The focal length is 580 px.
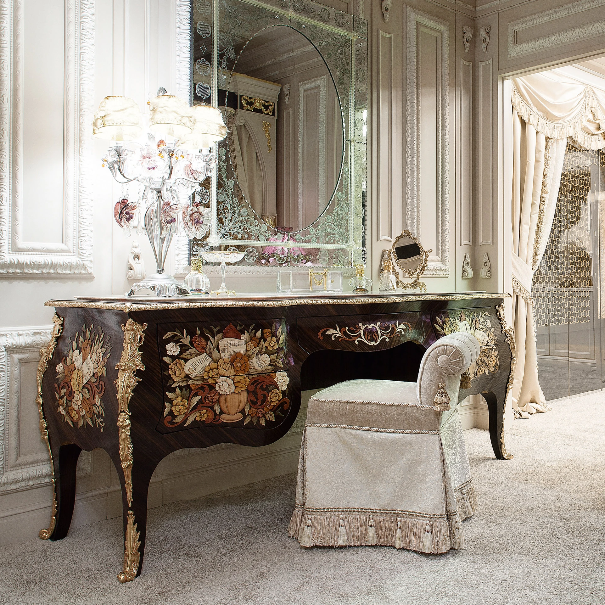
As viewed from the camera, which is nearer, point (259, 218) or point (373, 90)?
point (259, 218)

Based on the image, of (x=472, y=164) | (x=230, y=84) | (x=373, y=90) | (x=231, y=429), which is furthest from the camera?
(x=472, y=164)

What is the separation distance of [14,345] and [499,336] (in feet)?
7.57

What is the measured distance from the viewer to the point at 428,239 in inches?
147

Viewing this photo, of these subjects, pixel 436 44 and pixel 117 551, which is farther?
pixel 436 44

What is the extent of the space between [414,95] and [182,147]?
1897 mm

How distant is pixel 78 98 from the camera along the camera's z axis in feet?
7.56

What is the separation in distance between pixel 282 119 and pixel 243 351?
1.42m

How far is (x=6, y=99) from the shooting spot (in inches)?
84.0

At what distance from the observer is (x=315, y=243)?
3076mm

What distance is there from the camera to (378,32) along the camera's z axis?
11.2ft

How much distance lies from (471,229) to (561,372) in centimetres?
154

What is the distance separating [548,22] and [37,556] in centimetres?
395

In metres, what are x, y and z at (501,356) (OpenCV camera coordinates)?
(1.06, 0.29, 3.10)

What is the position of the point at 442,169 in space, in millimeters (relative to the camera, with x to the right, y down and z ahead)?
(914, -867, 3791)

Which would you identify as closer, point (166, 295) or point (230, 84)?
point (166, 295)

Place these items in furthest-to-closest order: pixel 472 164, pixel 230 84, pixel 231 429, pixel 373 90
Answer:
pixel 472 164 > pixel 373 90 > pixel 230 84 > pixel 231 429

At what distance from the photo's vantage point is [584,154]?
15.8 ft

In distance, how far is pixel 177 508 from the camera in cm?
251

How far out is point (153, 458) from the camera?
1.87 meters

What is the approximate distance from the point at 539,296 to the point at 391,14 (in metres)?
2.32

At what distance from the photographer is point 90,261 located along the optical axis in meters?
2.34

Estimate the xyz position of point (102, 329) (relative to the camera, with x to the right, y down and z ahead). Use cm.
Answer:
(-66, 9, 192)
